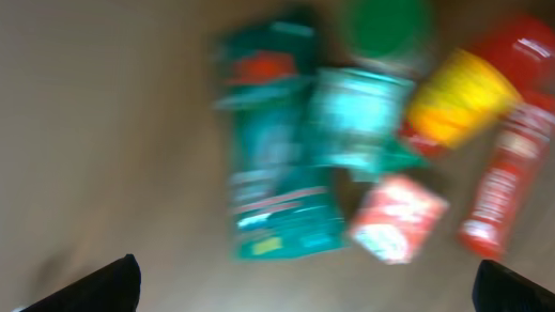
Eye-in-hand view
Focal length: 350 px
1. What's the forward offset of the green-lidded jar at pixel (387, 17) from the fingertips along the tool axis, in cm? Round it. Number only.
26
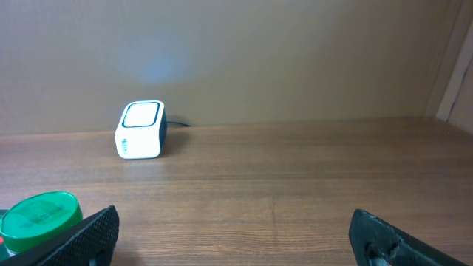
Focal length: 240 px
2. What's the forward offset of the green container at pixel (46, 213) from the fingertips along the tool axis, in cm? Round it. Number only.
11
